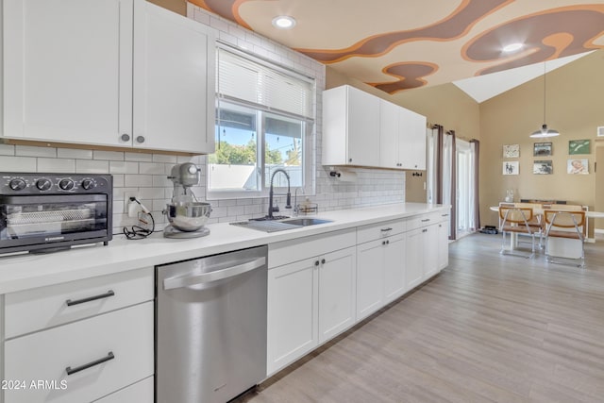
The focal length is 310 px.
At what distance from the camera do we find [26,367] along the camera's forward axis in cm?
104

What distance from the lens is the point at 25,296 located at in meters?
1.03

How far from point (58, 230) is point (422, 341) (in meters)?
2.45

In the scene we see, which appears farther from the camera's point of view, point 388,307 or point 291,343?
point 388,307

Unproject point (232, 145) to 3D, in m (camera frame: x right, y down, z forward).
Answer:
(-0.56, -0.45, 2.48)

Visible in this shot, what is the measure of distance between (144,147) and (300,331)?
57.6 inches

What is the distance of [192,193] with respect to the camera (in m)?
2.00

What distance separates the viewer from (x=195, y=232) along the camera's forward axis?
175 cm

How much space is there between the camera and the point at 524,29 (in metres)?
2.59

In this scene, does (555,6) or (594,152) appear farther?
(594,152)

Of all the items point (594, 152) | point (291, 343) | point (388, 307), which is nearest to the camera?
point (291, 343)

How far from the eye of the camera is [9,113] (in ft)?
4.09

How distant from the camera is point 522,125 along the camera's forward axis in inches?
285

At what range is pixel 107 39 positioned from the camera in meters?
1.47

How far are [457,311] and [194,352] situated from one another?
250 centimetres

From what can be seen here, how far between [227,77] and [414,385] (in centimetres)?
250

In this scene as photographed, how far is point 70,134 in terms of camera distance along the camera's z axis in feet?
4.56

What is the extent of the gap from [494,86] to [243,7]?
695cm

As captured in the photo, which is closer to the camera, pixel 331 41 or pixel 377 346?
pixel 377 346

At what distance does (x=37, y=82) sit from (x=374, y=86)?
3.66 metres

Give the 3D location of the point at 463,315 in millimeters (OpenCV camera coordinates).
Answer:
(1506, 1063, 2855)

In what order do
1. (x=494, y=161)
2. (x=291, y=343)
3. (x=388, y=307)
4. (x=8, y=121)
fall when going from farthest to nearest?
(x=494, y=161) > (x=388, y=307) > (x=291, y=343) > (x=8, y=121)

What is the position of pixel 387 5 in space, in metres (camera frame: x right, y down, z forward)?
(0.61, -1.41, 2.21)
